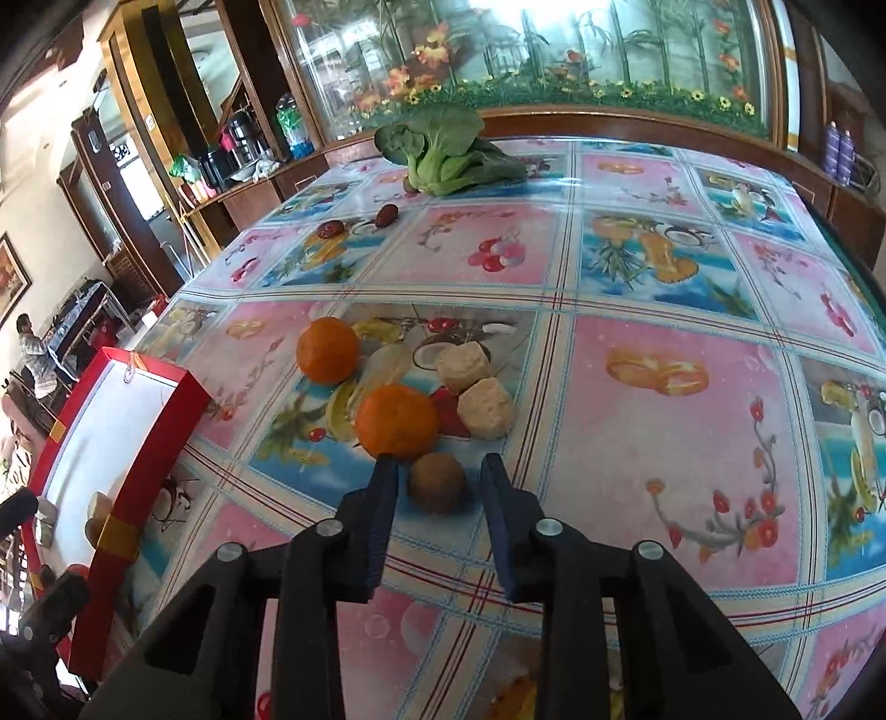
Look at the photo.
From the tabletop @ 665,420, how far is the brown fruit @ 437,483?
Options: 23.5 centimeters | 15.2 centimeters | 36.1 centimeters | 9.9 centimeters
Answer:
9.9 centimeters
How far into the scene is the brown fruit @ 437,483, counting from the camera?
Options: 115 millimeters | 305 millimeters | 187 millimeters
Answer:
115 millimeters
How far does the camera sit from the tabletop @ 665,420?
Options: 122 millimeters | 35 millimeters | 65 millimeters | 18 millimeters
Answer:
122 millimeters
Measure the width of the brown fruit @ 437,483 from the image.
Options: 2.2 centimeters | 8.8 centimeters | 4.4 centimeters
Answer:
2.2 centimeters
